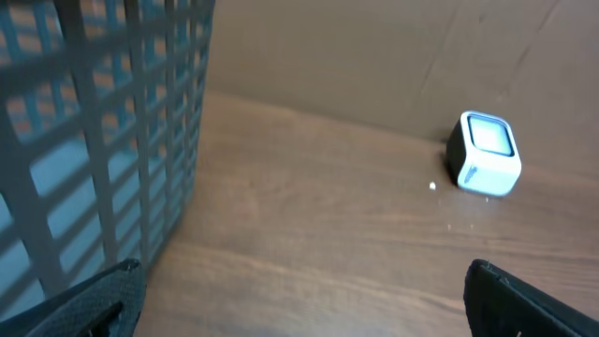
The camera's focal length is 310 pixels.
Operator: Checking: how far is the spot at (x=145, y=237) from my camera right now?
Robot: 0.215 m
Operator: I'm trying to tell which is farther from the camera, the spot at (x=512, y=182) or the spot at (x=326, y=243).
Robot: the spot at (x=512, y=182)
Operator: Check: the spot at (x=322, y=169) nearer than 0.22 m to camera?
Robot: no
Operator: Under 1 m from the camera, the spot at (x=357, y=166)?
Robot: yes
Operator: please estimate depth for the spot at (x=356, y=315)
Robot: 0.285 m
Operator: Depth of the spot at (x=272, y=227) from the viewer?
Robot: 0.355 m
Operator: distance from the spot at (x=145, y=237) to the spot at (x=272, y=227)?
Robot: 0.161 m
